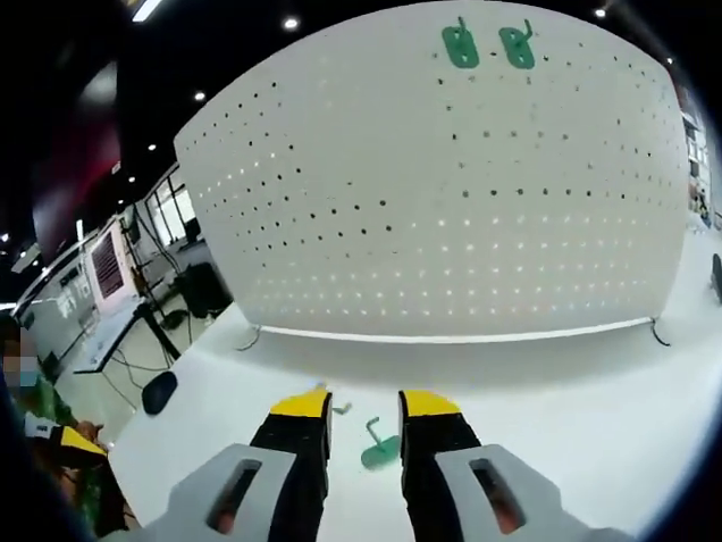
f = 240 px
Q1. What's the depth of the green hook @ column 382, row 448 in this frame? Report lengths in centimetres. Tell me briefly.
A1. 17.4cm.

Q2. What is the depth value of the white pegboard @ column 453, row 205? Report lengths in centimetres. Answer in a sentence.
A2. The depth is 19.5cm.

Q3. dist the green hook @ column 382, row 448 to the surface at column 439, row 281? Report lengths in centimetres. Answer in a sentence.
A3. They're about 17.5cm apart.

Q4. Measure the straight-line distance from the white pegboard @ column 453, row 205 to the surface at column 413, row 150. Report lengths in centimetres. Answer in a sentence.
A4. My estimate is 5.9cm.

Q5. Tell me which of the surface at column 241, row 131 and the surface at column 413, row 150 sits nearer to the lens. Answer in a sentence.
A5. The surface at column 413, row 150 is closer.

